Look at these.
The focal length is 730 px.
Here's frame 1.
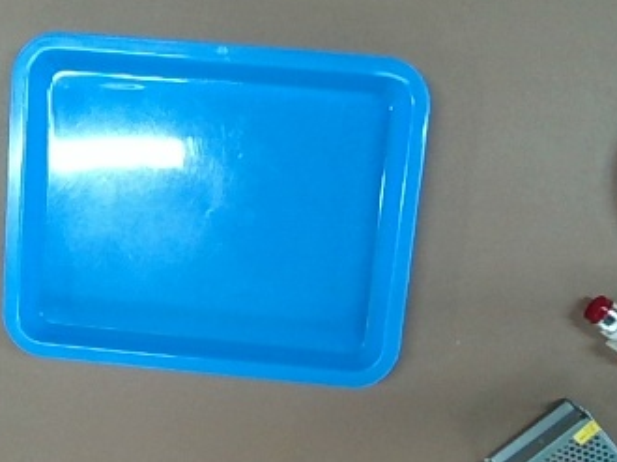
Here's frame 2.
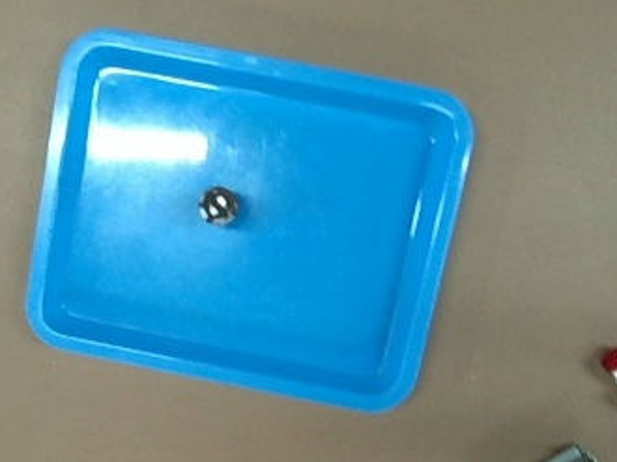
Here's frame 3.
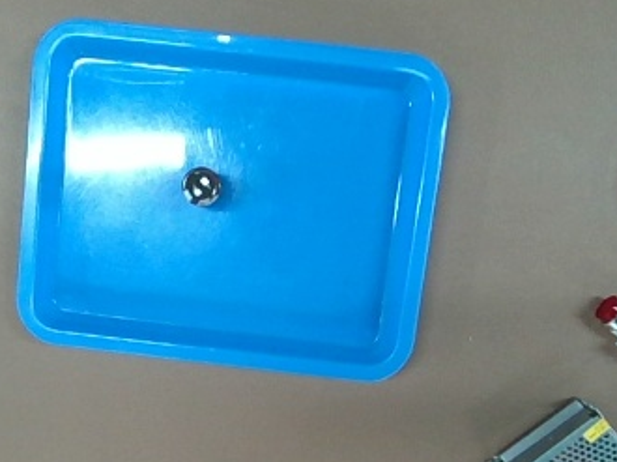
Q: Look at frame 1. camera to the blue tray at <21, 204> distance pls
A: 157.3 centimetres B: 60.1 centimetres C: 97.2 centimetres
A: B
